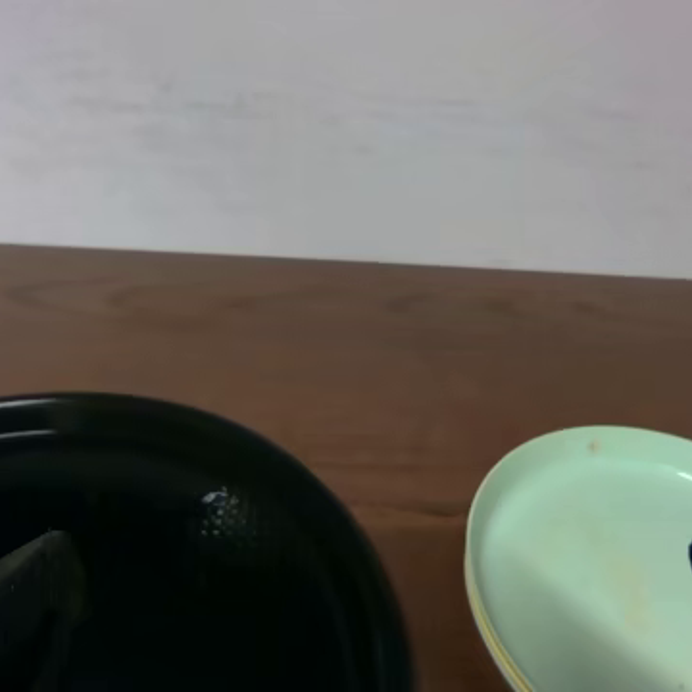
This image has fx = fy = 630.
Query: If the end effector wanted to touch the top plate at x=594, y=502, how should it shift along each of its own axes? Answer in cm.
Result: right: 11.8; down: 14.5; forward: 19.8
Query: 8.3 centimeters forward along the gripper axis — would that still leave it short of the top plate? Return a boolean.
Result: true
